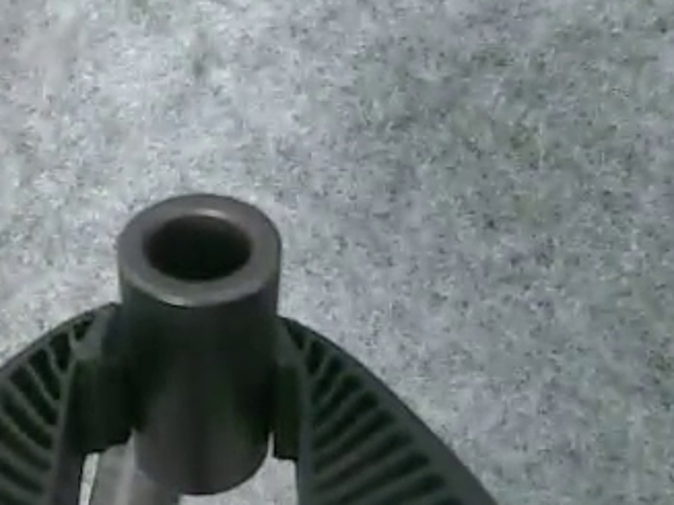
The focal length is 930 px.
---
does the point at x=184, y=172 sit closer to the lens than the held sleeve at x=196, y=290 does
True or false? false
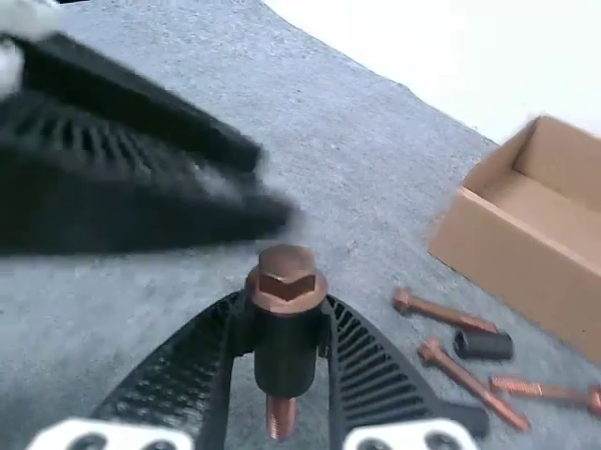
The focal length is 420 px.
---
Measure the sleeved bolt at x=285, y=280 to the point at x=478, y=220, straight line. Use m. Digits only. 0.219
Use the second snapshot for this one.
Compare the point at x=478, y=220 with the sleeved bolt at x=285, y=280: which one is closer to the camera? sleeved bolt at x=285, y=280
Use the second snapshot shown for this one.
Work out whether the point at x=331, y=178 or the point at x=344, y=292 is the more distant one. point at x=331, y=178
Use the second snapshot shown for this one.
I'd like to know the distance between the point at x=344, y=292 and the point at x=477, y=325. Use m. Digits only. 0.093
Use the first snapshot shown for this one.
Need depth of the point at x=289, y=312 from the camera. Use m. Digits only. 0.219
